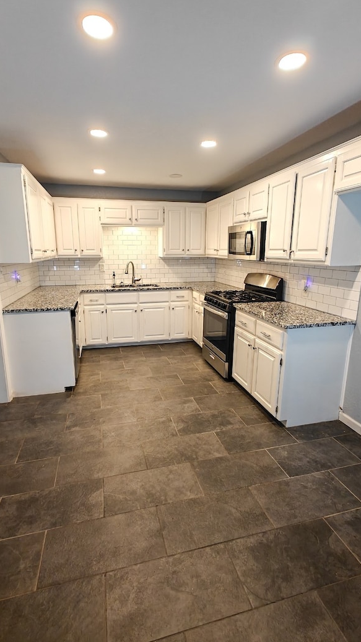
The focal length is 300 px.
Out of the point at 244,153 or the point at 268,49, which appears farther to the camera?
the point at 244,153

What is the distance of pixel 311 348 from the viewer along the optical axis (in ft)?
8.50

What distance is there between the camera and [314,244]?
254cm

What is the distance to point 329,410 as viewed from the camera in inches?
111

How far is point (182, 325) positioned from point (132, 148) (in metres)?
2.69

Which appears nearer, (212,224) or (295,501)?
(295,501)

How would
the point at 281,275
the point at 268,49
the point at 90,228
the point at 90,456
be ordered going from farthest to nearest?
the point at 90,228, the point at 281,275, the point at 90,456, the point at 268,49

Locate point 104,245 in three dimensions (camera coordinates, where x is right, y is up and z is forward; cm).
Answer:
(-124, 123, 491)

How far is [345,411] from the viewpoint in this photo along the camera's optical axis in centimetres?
281

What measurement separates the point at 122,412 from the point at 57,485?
962 millimetres

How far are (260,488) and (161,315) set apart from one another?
10.2ft

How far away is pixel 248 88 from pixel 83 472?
109 inches

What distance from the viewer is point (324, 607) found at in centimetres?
137

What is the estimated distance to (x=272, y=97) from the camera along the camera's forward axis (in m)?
2.00

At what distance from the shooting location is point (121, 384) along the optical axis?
3505 mm

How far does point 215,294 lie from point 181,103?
7.15 feet

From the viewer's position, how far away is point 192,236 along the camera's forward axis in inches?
193

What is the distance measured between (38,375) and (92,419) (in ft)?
2.95

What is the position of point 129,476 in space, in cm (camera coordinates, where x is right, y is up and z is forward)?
(-35, -107, 212)

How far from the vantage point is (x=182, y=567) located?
5.00ft

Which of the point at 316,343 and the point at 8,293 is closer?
the point at 316,343

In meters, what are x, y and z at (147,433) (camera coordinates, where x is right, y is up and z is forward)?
(-0.29, -0.96, 2.61)

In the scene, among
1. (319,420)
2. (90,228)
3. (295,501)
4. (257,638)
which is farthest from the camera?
(90,228)
